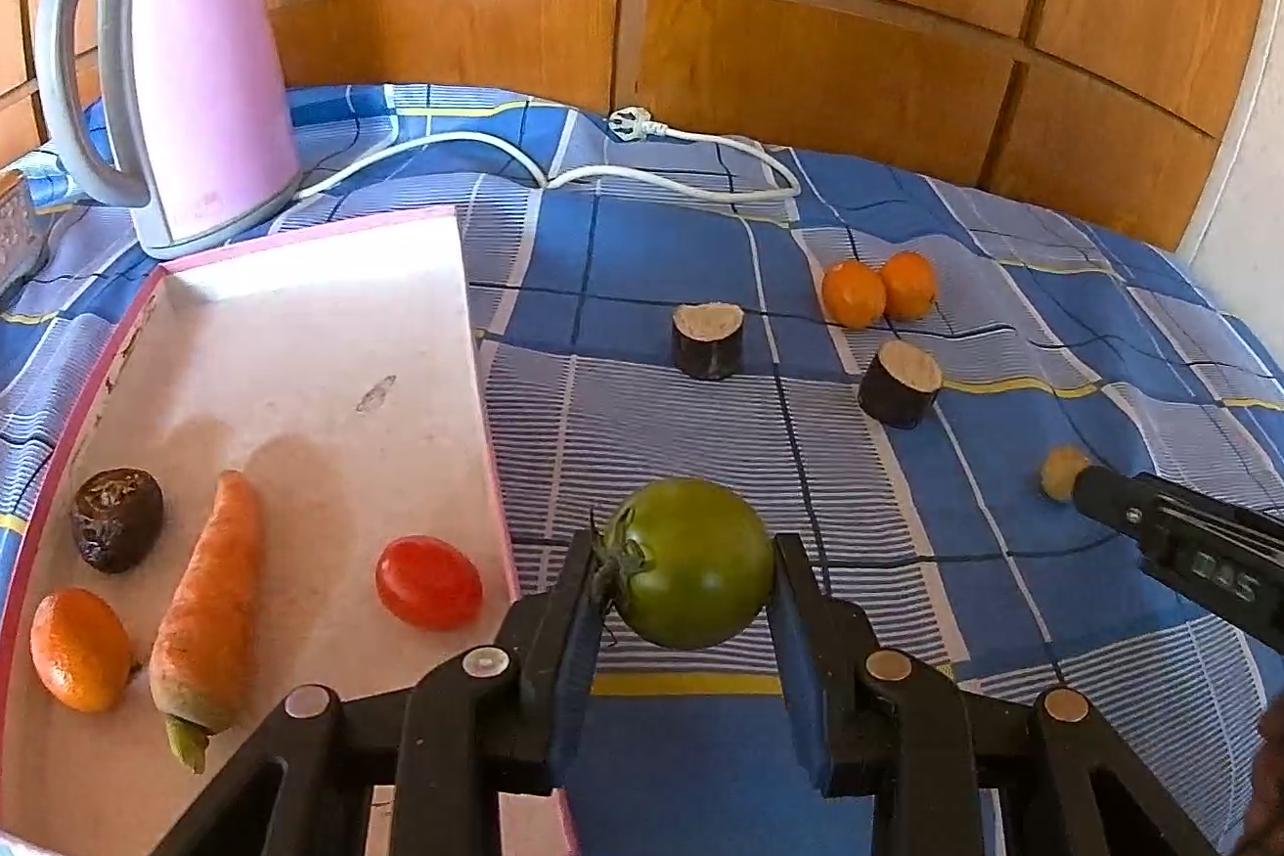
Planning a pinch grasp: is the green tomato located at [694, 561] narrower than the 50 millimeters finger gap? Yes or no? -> yes
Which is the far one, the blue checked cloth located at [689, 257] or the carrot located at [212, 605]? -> The blue checked cloth is further away.
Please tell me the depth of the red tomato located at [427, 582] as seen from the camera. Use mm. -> 145 millimeters from the camera.
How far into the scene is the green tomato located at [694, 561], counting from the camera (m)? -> 0.101 meters.
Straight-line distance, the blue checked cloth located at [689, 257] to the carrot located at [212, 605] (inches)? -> Approximately 11.5 inches.
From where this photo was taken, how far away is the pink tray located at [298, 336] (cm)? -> Approximately 24.6 centimeters.
